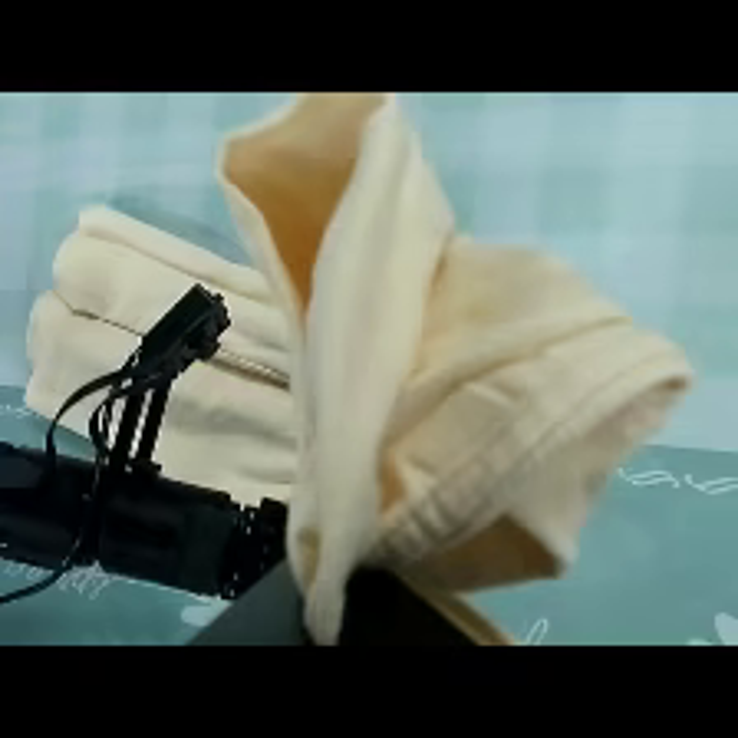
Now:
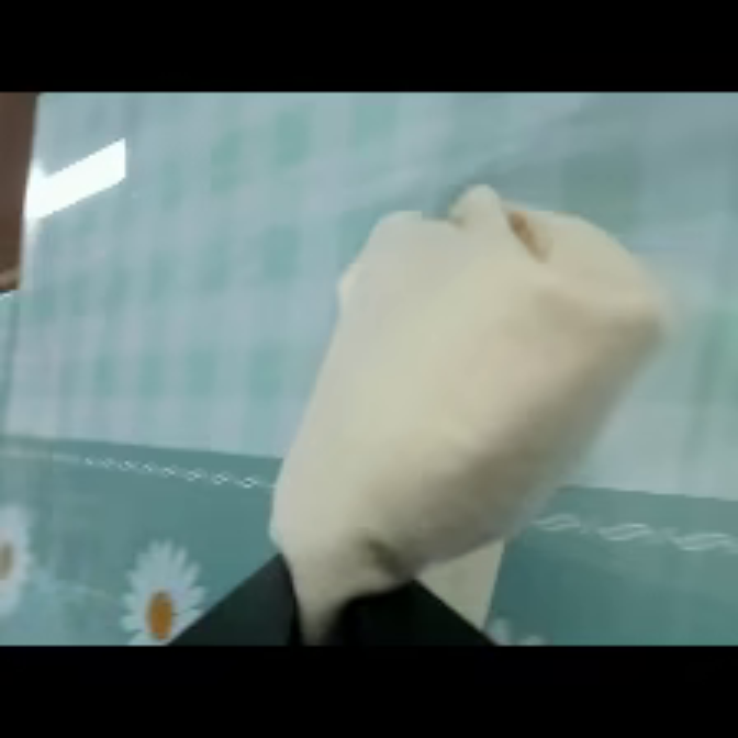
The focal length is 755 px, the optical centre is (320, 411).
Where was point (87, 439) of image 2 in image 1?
out of view
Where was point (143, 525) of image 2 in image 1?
out of view
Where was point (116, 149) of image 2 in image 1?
out of view
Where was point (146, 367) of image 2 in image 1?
out of view
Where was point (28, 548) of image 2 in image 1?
out of view
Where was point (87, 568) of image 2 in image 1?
out of view
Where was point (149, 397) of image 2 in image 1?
out of view
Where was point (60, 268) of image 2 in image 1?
out of view
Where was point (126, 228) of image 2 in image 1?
out of view
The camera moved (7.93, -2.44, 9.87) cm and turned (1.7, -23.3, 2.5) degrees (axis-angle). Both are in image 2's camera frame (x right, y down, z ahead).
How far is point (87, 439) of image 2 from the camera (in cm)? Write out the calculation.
In image 1: out of view, so can't triangulate
Depth ~ 71.5 cm
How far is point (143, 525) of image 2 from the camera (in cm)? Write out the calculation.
In image 1: out of view, so can't triangulate
Depth ~ 63.4 cm
